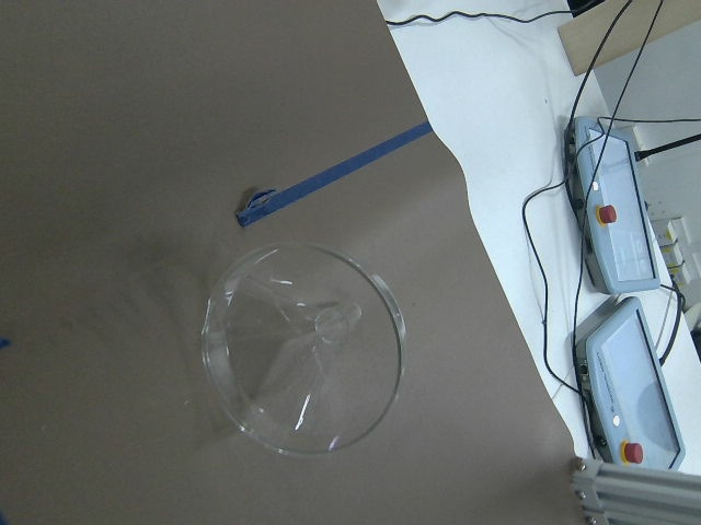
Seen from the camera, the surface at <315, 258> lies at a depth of 0.35 m.
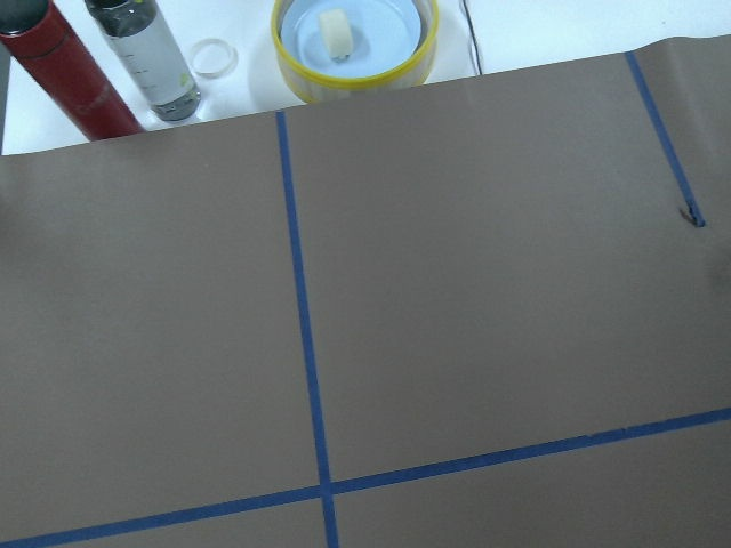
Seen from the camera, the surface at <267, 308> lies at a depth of 0.46 m.
